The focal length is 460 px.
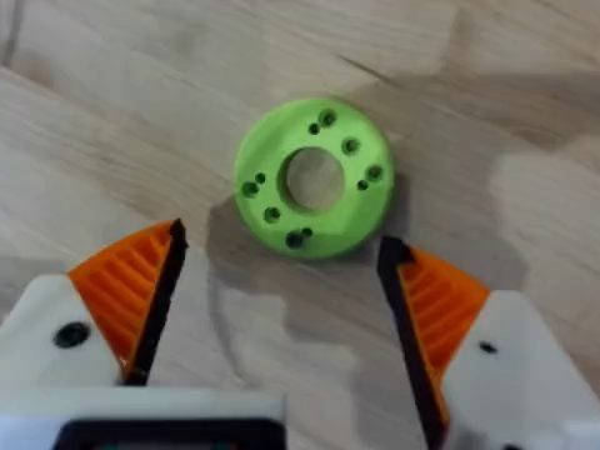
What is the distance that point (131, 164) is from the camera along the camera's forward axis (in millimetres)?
283

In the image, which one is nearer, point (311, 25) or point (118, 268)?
point (118, 268)

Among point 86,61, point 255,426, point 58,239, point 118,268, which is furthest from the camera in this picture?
point 58,239

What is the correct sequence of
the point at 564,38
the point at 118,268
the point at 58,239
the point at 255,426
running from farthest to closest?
1. the point at 58,239
2. the point at 564,38
3. the point at 118,268
4. the point at 255,426

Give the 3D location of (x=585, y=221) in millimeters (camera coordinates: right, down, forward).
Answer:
(151, -2, 251)

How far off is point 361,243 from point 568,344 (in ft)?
0.424

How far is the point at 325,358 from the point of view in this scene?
11.33 inches

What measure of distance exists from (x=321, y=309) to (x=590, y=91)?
0.185m

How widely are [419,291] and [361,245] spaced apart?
0.089m

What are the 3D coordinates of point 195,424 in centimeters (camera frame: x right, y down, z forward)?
(-2.4, 4.7, 10.7)

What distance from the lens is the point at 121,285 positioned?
165 mm

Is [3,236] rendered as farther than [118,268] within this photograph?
Yes

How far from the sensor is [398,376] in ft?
0.929

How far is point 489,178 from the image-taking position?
0.833ft

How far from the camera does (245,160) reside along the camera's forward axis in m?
0.254

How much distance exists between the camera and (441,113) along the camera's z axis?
0.251 metres

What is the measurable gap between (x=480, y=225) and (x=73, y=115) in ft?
0.837

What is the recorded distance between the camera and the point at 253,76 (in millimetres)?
262

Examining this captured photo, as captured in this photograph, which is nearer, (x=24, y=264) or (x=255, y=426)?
(x=255, y=426)

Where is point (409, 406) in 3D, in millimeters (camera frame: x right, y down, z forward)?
(67, 112, 286)

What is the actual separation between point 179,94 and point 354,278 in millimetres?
152

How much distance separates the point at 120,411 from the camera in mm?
109

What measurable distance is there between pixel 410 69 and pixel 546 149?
8.3 cm
